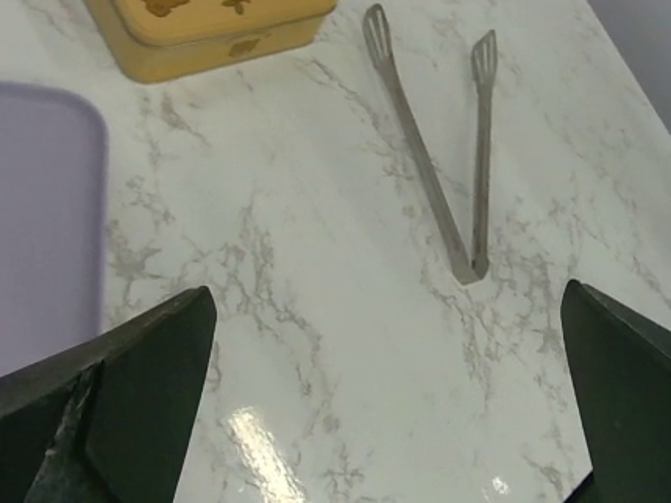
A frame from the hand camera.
Prompt: Depth difference? the surface at x=334, y=456 vs. the surface at x=128, y=431. (Unit: cm)
Response: ~34.2 centimeters.

Prompt: How far are the surface at x=128, y=431 and the surface at x=365, y=80 from each other? (Unit: cm)
Response: ~50.4 centimeters.

Prompt: Depth of the surface at x=642, y=389 from the viewer? (Unit: cm)
Response: ~9.9 centimeters.

Prompt: How far from the camera would you say the surface at x=585, y=499 is? (Unit: cm)
Response: ~51.9 centimeters.

Prompt: I'm wondering how far the surface at x=506, y=489 is from the surface at x=521, y=50. (Unit: cm)
Response: ~46.9 centimeters.

Prompt: Pick the nearer of the surface at x=521, y=50 and the surface at x=506, y=489.
Response: The surface at x=506, y=489.

Prompt: Estimate the distance from the camera to the surface at x=365, y=80. (Unit: cm)
Response: ~56.9 centimeters.

